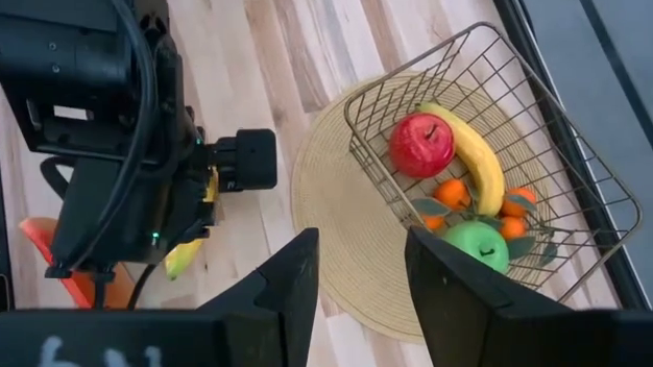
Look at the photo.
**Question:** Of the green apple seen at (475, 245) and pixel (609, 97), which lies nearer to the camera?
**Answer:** The green apple seen at (475, 245)

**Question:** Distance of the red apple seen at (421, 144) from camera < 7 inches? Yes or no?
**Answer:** No

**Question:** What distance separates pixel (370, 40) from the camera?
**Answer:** 19.7 inches

